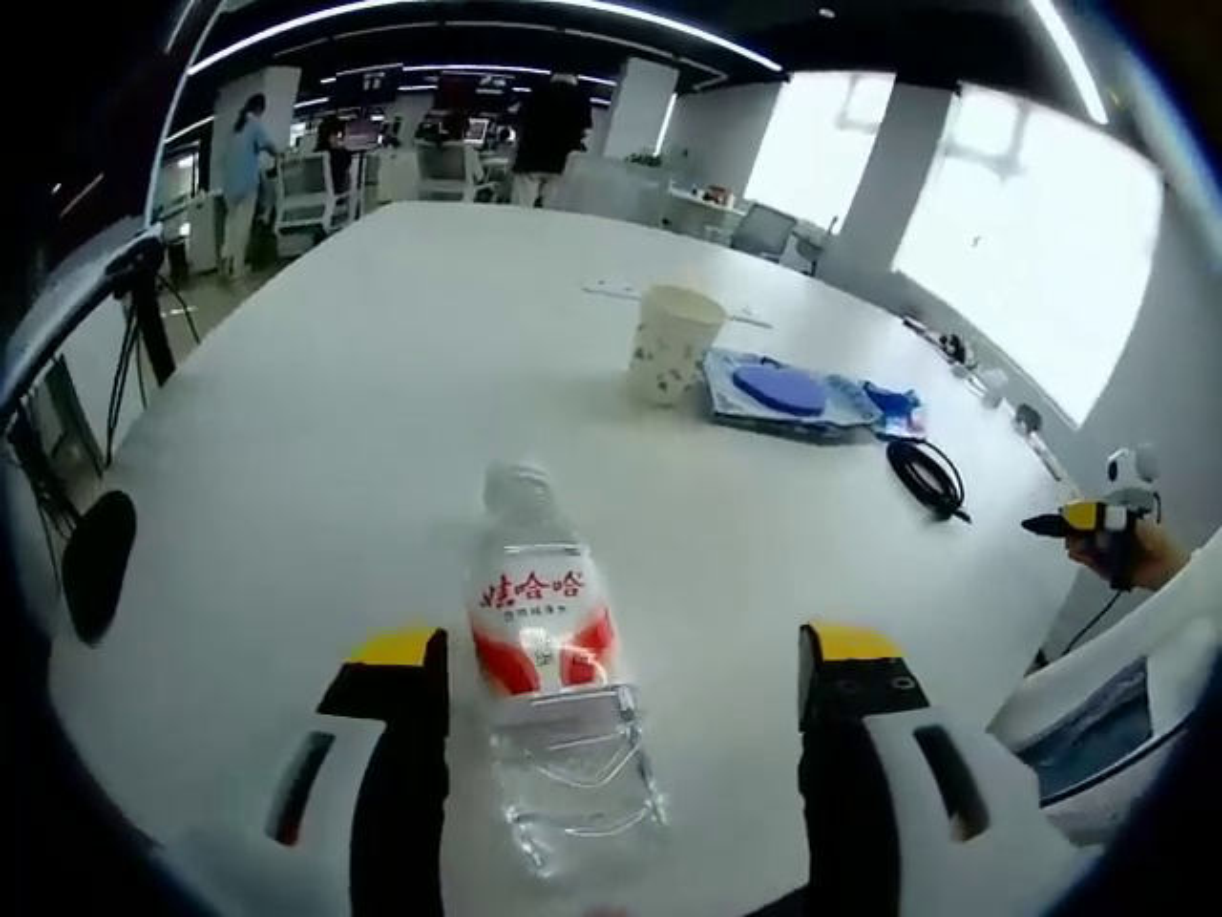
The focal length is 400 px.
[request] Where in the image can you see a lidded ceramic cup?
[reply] Lidded ceramic cup not visible
